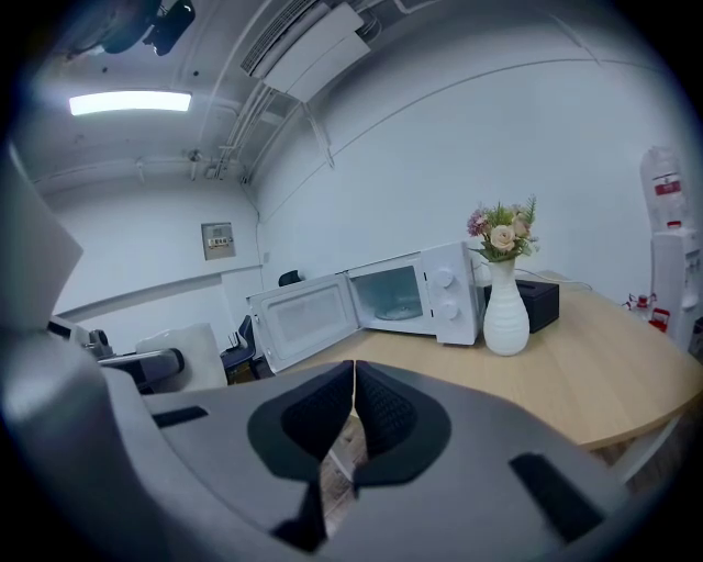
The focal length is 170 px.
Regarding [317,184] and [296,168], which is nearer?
[317,184]

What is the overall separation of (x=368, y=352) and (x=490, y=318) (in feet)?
1.137

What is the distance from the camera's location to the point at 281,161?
1.977 metres

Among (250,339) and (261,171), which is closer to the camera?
(250,339)

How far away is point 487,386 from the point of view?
0.728 feet

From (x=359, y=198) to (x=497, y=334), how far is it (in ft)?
4.620

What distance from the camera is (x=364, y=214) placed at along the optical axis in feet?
4.542

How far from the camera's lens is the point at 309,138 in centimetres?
159.5

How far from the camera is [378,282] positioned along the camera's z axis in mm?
785

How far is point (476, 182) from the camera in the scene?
0.836 meters

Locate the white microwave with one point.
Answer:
[423, 293]

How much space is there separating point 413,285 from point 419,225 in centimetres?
59.4

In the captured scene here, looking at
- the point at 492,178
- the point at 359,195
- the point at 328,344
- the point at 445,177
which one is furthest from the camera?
the point at 359,195

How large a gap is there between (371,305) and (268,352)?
0.451 meters

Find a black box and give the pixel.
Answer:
[542,301]

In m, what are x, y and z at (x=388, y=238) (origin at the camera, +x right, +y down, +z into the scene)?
(0.266, -0.332, 1.298)

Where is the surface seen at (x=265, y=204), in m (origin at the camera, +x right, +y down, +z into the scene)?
(-1.480, -1.242, 2.404)

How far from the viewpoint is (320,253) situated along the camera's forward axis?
180.2 centimetres

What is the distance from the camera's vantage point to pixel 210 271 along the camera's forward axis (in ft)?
6.486
